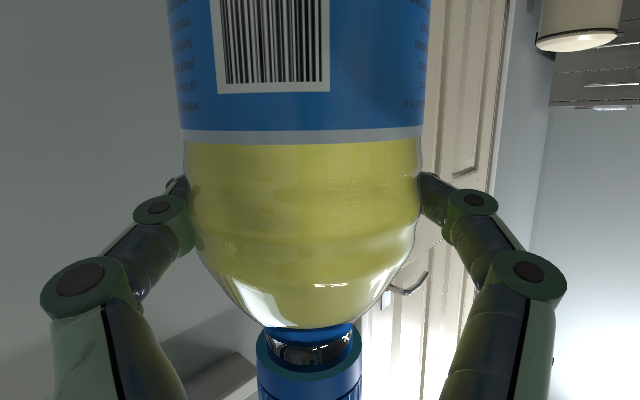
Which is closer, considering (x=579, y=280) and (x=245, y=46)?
(x=245, y=46)

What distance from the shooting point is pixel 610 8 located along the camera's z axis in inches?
44.92

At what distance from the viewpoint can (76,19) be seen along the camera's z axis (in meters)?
0.305

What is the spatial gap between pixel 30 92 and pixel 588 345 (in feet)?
9.255

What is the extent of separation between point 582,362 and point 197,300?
2649 millimetres

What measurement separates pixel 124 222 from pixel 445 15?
884 mm

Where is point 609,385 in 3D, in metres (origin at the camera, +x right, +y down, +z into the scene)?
(1.784, 1.143, 2.048)

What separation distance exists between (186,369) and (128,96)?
1.154ft

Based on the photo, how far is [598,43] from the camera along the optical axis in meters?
1.213

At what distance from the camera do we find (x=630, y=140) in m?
1.763

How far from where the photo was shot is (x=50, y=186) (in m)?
0.310

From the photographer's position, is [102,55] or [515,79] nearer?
[102,55]

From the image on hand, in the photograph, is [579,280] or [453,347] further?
[579,280]

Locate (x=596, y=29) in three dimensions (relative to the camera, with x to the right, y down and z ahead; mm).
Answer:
(961, -593, 1155)

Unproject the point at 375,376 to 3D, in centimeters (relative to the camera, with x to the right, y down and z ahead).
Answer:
(14.5, 46.0, 86.5)

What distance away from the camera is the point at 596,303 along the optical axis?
2009 mm

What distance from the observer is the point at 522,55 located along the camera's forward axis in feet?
4.520

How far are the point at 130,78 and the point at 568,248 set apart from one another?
2.466 metres

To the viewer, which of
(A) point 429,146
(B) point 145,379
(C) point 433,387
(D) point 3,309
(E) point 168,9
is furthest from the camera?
(C) point 433,387

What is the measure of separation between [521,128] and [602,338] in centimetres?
148.7

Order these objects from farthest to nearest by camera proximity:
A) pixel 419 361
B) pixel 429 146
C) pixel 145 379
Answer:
pixel 419 361
pixel 429 146
pixel 145 379

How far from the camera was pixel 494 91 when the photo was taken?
119.7 centimetres

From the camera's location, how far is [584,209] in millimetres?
1956
